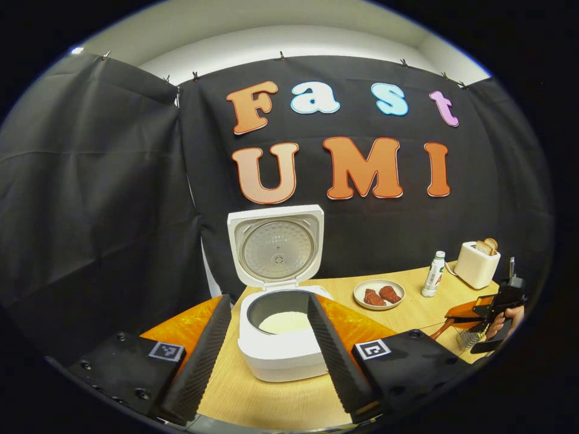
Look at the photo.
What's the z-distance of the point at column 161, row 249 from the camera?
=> Its depth is about 690 mm.
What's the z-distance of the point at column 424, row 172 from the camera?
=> Its depth is about 714 mm.
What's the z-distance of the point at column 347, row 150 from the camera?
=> Its depth is about 778 mm.
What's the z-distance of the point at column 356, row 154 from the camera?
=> Its depth is about 772 mm.
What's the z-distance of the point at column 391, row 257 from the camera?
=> Its depth is about 815 mm.
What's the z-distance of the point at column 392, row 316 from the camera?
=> Its depth is about 479 mm.
